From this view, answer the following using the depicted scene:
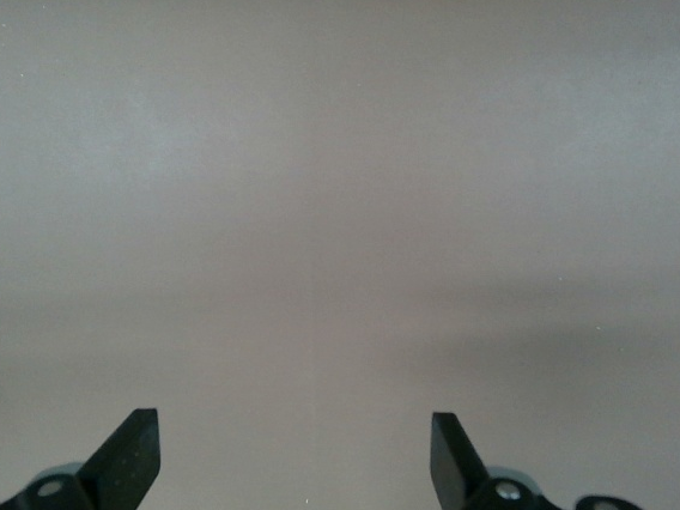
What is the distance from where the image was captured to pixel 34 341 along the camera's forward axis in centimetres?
56.7

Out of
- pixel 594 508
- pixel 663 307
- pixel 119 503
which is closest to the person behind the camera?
pixel 594 508

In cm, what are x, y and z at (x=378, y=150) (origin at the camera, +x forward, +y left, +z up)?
(53.8, -4.5, 12.1)

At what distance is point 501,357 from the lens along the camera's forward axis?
570mm

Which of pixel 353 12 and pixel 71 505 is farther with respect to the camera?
pixel 353 12

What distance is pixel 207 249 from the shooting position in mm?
553

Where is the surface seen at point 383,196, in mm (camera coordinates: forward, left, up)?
(545, -51, 68)

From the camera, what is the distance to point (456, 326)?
0.565m

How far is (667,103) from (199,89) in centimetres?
53.6

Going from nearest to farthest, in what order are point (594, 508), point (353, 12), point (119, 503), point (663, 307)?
point (594, 508) → point (119, 503) → point (353, 12) → point (663, 307)

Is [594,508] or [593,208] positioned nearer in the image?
[594,508]

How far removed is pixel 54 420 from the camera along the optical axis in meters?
0.581

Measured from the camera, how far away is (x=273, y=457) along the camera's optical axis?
23.12 inches

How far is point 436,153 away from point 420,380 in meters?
0.274

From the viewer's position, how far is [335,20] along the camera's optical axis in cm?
51.9

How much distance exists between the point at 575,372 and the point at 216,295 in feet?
1.476

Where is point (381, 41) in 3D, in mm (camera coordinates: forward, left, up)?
(522, -47, 242)

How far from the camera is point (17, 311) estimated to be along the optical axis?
562 millimetres

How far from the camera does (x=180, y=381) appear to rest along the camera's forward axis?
0.574 m

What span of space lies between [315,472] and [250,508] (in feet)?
0.325

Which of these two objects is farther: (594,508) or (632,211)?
(632,211)

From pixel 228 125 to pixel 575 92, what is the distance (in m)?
0.400

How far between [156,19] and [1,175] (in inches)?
10.32
